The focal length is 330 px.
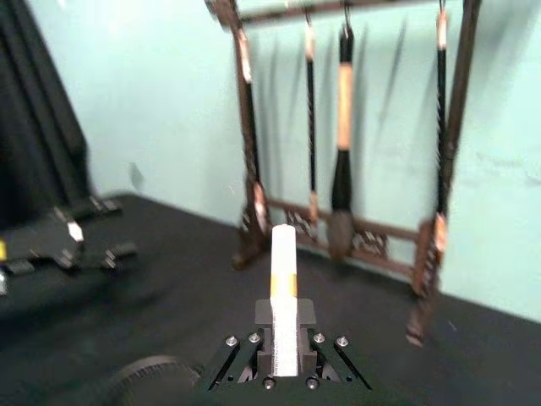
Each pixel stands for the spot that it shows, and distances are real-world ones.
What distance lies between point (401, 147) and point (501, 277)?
18.3 cm

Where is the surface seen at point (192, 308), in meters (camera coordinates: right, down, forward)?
(-0.101, 0.139, 0.439)

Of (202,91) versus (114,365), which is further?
(202,91)

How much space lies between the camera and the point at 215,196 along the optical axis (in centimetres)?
64.7

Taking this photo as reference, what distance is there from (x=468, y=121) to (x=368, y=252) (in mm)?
179

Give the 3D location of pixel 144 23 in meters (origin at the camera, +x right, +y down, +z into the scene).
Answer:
(-0.223, -0.324, 0.593)

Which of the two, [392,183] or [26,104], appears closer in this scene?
[392,183]

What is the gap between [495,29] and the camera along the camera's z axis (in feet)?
0.971

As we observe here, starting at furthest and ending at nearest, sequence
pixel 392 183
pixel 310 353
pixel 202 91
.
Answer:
pixel 202 91
pixel 392 183
pixel 310 353

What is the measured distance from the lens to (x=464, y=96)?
0.934 feet

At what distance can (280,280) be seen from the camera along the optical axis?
0.162 meters

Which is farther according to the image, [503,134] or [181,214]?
[181,214]

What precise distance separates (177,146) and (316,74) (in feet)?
1.155

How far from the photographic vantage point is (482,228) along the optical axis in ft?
1.195

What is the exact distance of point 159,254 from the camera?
56.9 cm

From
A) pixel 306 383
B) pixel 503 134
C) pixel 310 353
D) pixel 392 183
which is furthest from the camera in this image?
pixel 392 183

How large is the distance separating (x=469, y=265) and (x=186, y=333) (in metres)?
0.345

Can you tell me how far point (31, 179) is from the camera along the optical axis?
34.34 inches

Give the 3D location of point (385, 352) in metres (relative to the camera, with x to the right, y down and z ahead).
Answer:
(0.122, 0.157, 0.348)

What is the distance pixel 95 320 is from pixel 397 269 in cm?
38.3

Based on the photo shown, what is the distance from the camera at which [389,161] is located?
15.84 inches

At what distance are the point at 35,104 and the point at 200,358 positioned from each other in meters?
0.816

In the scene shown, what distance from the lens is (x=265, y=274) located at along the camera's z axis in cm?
49.1
